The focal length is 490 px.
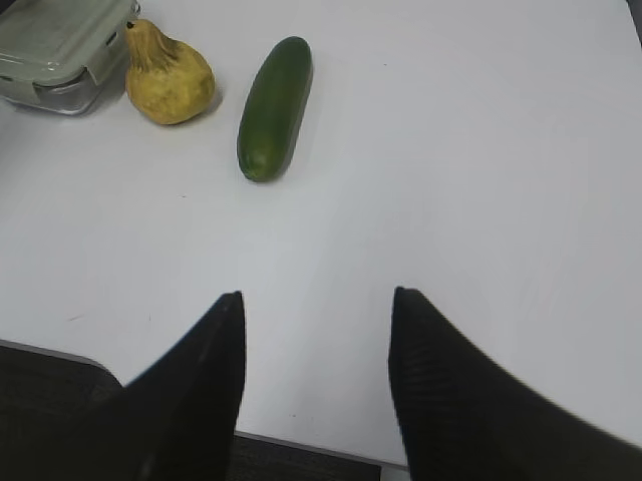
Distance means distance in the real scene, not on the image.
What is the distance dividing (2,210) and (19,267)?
5.7 cm

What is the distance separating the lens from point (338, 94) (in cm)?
48.6

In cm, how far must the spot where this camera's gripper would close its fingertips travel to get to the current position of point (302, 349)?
22.5

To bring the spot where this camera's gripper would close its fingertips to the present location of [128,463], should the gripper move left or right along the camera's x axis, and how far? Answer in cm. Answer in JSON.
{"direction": "left", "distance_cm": 2.1}

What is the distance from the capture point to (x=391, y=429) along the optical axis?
0.312m

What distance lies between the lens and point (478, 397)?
0.075 meters

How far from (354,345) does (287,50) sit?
281 mm

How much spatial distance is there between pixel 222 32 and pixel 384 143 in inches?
8.84

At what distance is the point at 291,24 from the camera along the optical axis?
54.6 centimetres

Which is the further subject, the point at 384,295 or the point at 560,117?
the point at 560,117

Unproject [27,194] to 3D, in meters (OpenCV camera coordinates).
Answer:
(-0.236, -0.022, 0.396)

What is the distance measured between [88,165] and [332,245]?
0.711ft

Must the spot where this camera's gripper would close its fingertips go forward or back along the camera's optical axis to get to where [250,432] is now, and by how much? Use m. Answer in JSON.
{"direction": "forward", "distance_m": 0.186}

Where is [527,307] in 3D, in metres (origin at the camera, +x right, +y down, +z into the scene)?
(0.151, 0.063, 0.367)

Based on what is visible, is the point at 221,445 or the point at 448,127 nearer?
the point at 221,445

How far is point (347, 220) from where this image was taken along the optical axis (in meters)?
0.401

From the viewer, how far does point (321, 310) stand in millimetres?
355

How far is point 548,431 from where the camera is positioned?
2.58 inches

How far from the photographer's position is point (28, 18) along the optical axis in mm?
421

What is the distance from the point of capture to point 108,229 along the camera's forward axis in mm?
382

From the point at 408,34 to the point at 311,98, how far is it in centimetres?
15.4

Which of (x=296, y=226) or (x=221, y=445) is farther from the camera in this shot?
(x=296, y=226)

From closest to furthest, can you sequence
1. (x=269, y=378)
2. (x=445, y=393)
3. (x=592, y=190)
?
1. (x=445, y=393)
2. (x=269, y=378)
3. (x=592, y=190)

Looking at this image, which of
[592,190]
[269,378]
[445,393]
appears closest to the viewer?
[445,393]

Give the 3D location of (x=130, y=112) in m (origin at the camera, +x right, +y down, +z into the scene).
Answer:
(-0.176, -0.101, 0.454)

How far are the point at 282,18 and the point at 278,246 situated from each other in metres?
0.298

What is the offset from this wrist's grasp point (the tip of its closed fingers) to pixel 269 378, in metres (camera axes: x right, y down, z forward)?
(-0.034, 0.077, 0.204)
